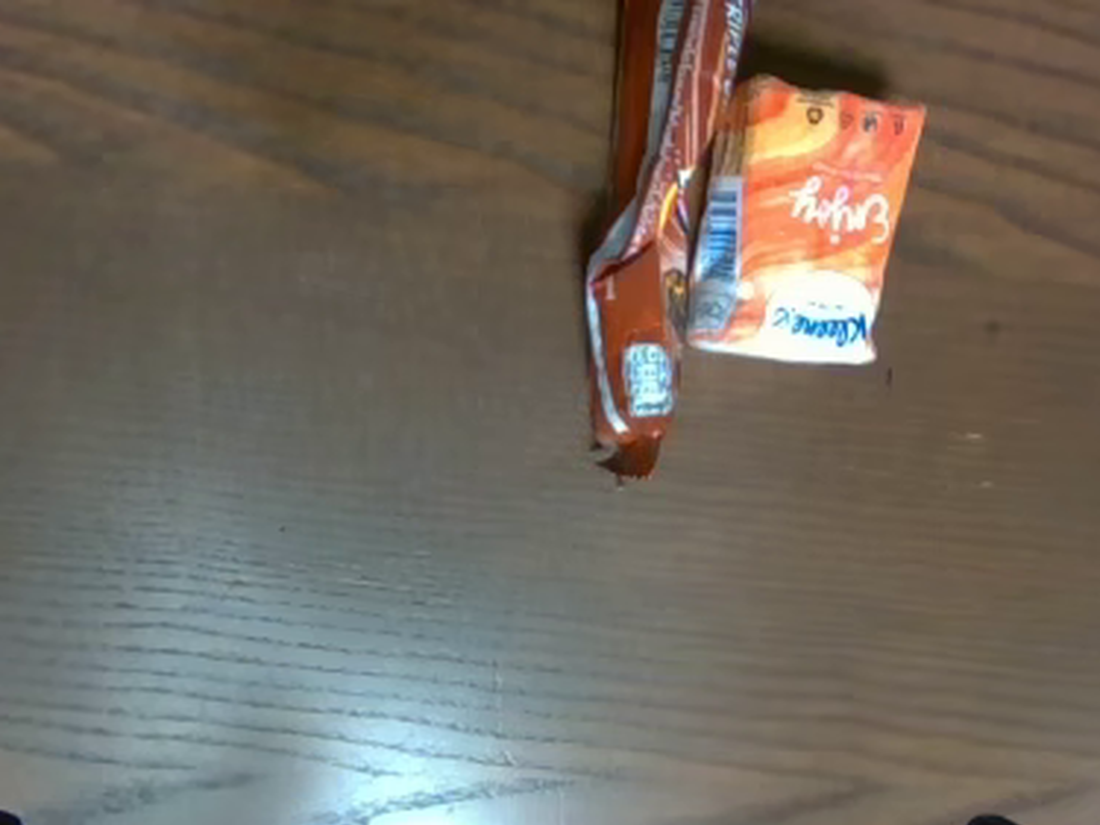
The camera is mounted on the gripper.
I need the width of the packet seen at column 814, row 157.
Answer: 0.053 m
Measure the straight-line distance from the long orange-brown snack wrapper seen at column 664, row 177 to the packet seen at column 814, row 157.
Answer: 0.043 m
